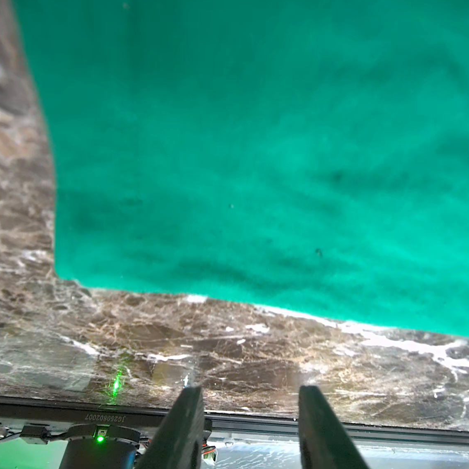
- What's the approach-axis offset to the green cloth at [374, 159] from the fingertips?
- About 20mm.
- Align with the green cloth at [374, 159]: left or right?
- Right.
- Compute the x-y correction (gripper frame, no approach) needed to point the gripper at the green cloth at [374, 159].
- 36mm to the right and 72mm up.
